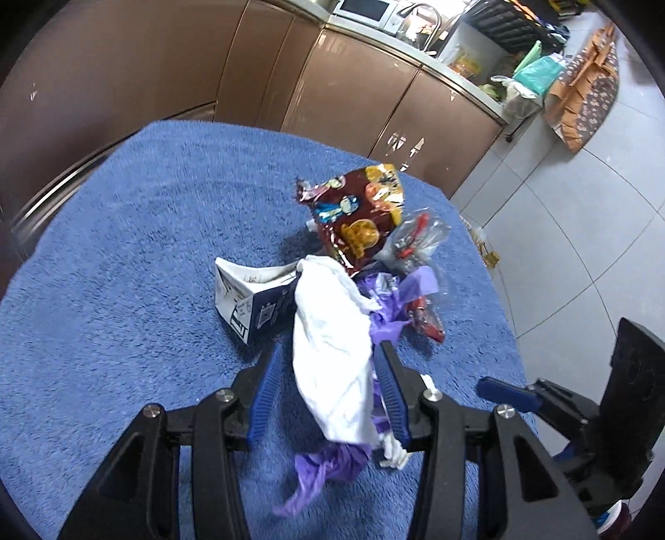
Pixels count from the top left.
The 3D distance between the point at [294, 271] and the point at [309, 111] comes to 111.5 centimeters.
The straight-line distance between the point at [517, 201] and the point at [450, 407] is 109.4 centimeters.
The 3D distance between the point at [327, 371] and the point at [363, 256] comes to 9.7 centimeters.
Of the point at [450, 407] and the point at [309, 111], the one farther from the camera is the point at [309, 111].
